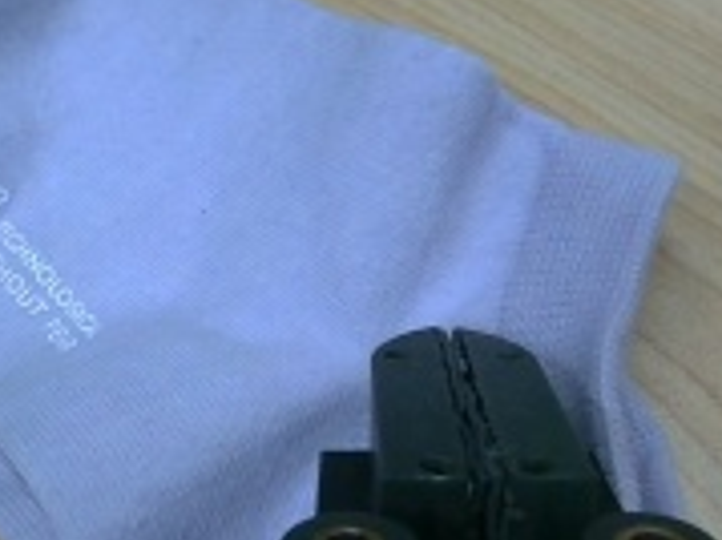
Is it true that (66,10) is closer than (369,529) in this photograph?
No

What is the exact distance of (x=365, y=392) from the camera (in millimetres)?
98

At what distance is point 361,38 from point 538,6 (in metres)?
0.04

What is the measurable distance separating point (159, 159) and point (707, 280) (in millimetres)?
79

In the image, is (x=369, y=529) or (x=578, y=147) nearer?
(x=369, y=529)

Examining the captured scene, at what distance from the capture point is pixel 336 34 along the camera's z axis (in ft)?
0.42

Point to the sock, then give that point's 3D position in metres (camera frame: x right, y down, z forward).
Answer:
(183, 207), at (-0.024, -0.008, 0.120)

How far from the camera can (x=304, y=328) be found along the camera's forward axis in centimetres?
10.3

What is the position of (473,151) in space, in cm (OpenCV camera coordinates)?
(1.4, -1.4, 11.0)

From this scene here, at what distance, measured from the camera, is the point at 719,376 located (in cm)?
11.4

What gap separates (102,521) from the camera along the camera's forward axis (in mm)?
91

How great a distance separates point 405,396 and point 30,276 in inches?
2.34

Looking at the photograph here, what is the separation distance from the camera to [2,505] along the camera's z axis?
10.6cm

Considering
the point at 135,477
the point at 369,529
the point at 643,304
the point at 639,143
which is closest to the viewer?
the point at 369,529

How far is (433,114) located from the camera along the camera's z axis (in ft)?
0.36

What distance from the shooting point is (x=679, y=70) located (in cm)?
14.1

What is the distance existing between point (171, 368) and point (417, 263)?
0.03m

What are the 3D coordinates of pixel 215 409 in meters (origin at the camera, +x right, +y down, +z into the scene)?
(-0.016, 0.015, 0.096)
